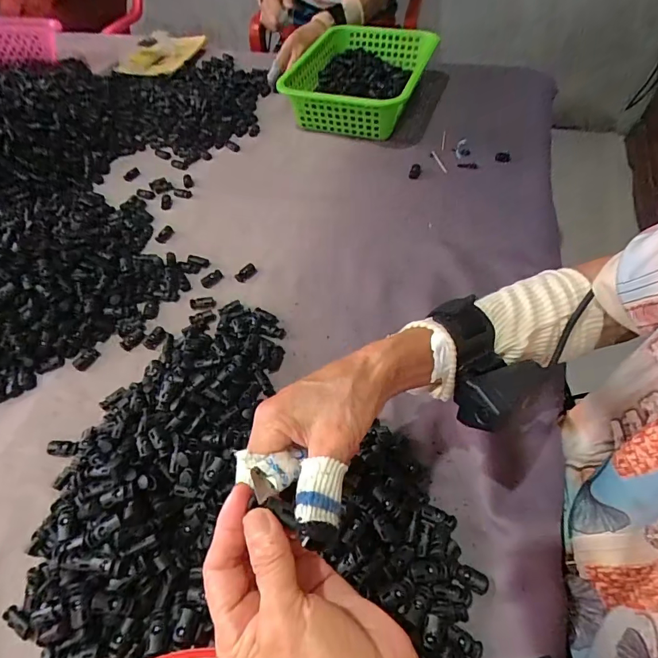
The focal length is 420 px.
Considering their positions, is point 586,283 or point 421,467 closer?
point 586,283

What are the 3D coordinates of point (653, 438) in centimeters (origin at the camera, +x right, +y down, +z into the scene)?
(19.0, 6.4, 24.4)

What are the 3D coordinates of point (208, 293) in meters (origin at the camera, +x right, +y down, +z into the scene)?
(-0.148, -0.044, 0.512)

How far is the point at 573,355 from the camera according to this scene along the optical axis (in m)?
0.342

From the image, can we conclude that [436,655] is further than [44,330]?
No

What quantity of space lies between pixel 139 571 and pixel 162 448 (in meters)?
0.089

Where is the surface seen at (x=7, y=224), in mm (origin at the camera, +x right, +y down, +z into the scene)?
(-388, -126, 504)

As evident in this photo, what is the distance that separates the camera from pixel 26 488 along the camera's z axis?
374 mm

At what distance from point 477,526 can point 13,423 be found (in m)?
0.450

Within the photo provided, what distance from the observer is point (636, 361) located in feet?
0.976

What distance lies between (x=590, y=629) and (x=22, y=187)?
0.814 m

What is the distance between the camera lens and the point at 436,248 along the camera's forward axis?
0.559 metres

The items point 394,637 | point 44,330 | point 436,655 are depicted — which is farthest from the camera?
point 44,330

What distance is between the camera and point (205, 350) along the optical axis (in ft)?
1.434

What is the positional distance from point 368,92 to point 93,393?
0.677m

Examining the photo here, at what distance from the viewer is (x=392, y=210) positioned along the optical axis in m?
0.591

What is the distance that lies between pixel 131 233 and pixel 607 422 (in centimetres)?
59.1

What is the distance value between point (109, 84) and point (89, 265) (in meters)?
0.511

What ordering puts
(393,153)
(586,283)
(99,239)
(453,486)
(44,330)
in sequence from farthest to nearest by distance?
(393,153)
(99,239)
(44,330)
(453,486)
(586,283)

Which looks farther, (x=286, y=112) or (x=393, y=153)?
(x=286, y=112)

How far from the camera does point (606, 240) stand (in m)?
1.883

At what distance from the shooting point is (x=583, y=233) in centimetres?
189.2

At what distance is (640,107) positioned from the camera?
1438mm
